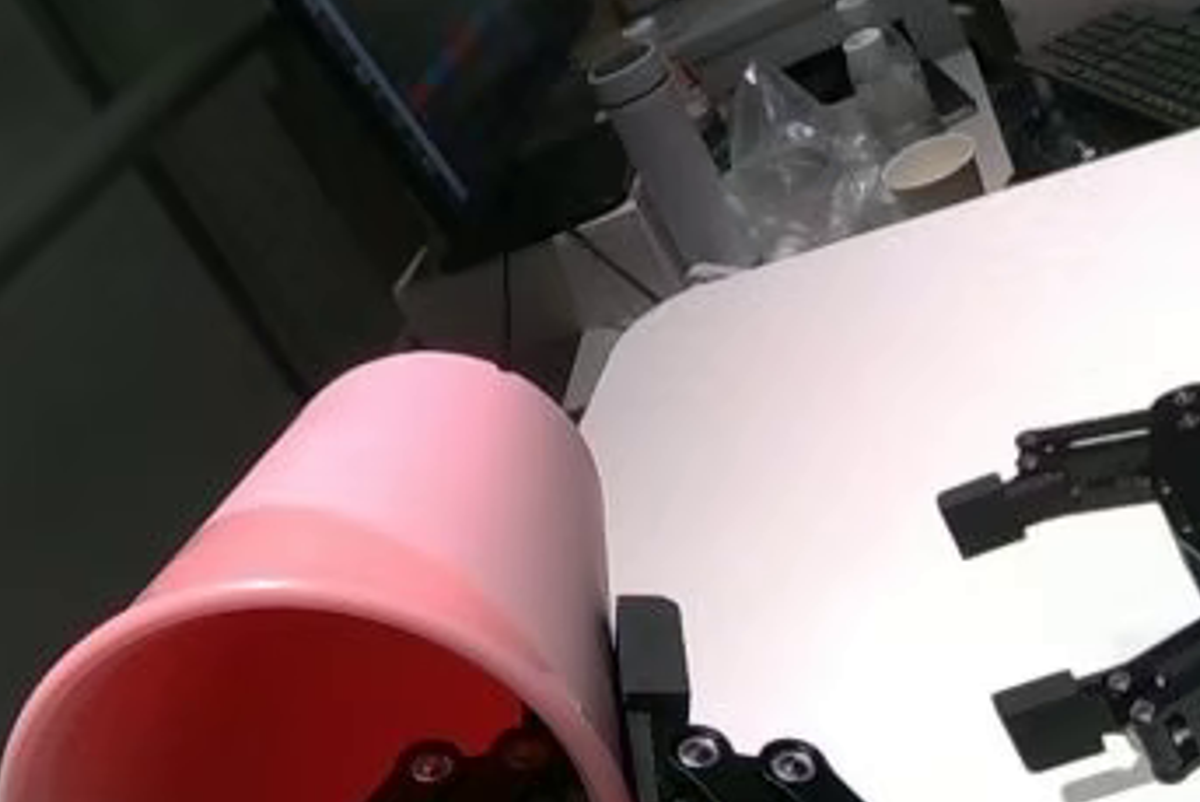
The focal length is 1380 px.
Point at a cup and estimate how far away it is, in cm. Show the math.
Position in the image: (939, 173)
Opposite edges: (888, 187), (975, 160)
Apparent size = √((975 − 888)² + (187 − 160)²) = 91 px
Actual size ≈ 6.6 cm
Depth = focal length × actual size ÷ apparent size = 1380 × 6.6 ÷ 91 = 100.1 cm
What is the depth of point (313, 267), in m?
1.617
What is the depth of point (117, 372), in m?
1.253
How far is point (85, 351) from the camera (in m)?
1.226
